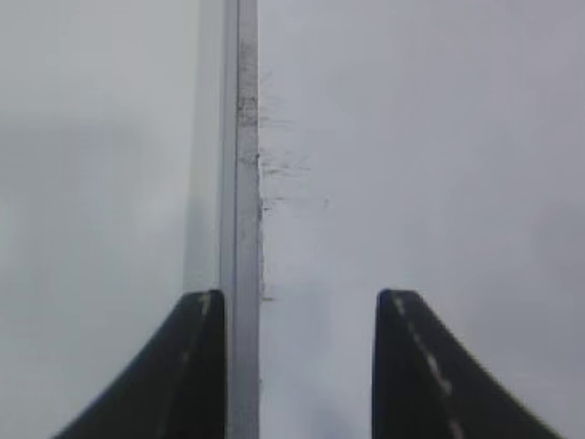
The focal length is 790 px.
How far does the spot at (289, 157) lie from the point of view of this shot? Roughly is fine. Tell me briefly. The depth is 0.37 metres.
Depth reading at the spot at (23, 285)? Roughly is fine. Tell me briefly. Approximately 0.32 metres.
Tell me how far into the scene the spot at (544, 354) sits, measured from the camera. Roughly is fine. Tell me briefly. Depth: 0.33 metres.
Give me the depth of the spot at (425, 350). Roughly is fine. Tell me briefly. Its depth is about 0.10 metres.
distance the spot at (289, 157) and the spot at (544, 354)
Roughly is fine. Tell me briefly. Roughly 0.14 metres in a straight line.
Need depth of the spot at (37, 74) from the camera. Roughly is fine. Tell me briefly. The spot at (37, 74) sits about 0.38 metres away.
